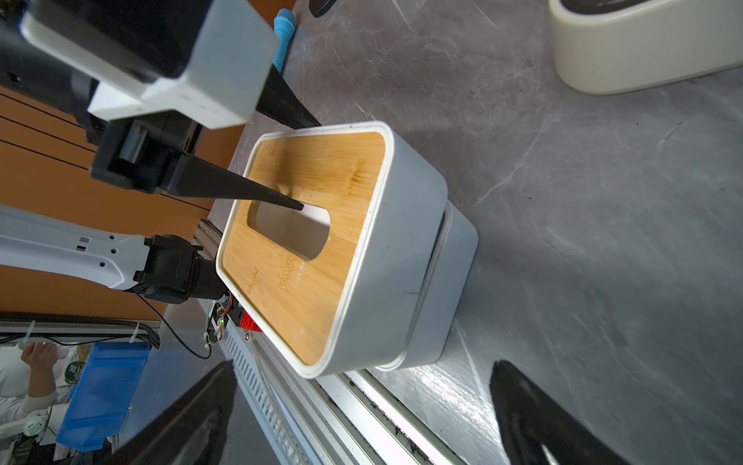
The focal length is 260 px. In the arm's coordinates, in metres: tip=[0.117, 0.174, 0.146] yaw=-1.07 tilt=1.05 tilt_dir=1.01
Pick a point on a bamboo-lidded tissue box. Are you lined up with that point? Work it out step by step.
Bamboo-lidded tissue box: pixel (323, 270)
Spot straight below the gripper: (486, 360)
Gap right in the picture ≈ -0.034 m
Gap up in the picture ≈ 0.044 m
Picture right, in the arm's axes = (cos(yaw), sin(yaw)) = (cos(-1.07), sin(-1.07)) = (0.480, -0.877)
Picture up, in the arm's axes = (-sin(yaw), cos(yaw)) = (0.877, 0.480)
Move = gap right * picture right + gap up * picture up = -0.034 * (0.480, -0.877) + 0.044 * (0.877, 0.480) = (0.022, 0.051) m
New position = tip + move = (0.117, 0.174) + (0.022, 0.051) = (0.139, 0.225) m
Length of the move = sqrt(0.022^2 + 0.051^2) = 0.056 m
Lined up (within 0.02 m)? 0.056 >= 0.02, so no
